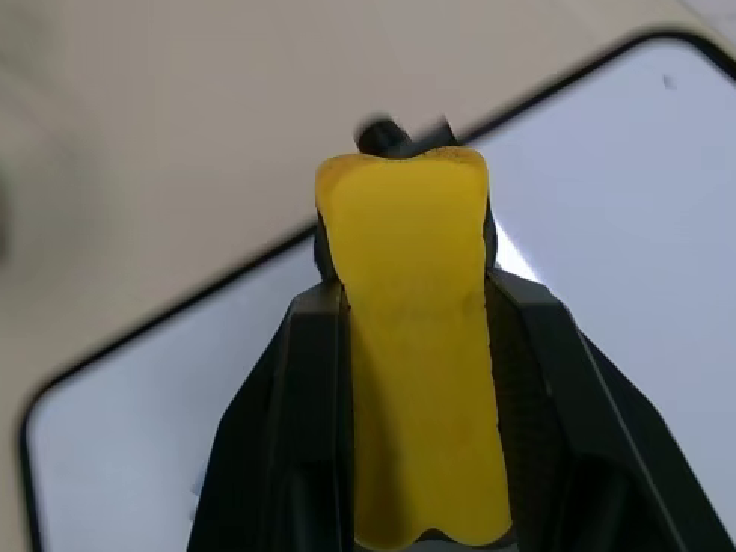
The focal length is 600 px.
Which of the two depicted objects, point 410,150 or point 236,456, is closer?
point 236,456

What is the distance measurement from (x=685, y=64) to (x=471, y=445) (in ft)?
0.392

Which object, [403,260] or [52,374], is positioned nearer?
[403,260]

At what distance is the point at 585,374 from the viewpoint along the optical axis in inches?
2.75

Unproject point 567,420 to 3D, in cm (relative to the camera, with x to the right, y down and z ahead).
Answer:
(2.1, 1.5, 6.5)

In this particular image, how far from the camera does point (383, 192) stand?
0.318 ft

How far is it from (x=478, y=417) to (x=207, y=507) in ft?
0.148

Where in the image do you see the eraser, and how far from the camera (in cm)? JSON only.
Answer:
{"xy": [415, 332], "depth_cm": 9.3}

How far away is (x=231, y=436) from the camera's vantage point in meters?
0.069

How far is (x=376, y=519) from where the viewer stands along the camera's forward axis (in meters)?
0.092

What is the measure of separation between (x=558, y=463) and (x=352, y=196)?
0.169 feet

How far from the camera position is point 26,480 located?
15.7 centimetres

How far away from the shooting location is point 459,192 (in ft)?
0.318

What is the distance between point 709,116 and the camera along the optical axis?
0.467ft

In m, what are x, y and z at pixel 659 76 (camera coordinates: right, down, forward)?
(0.075, -0.051, 0.151)

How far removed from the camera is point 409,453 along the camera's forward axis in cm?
9.2

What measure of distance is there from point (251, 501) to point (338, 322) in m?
0.027

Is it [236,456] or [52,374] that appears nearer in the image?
[236,456]
